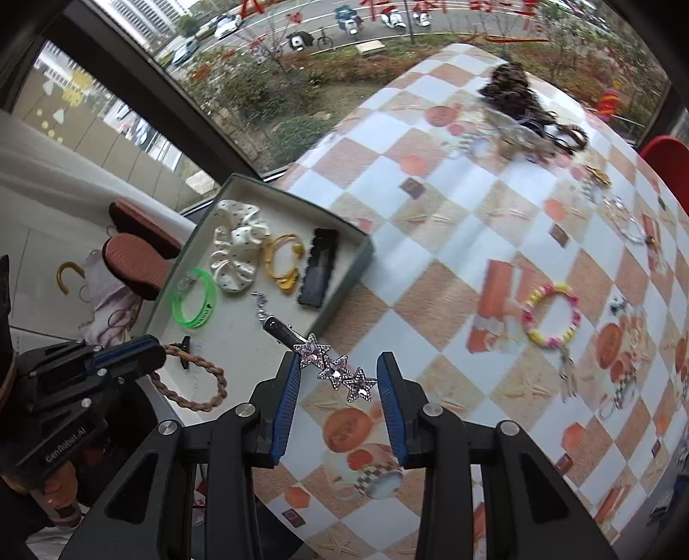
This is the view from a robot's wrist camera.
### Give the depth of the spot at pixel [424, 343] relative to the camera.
0.231 meters.

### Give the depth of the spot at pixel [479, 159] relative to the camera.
0.253 meters.

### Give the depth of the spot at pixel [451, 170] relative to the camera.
0.259 meters.

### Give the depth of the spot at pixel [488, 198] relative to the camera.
0.241 meters.

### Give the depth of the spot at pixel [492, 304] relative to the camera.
0.220 meters.

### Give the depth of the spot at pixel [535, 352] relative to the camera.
0.196 meters.

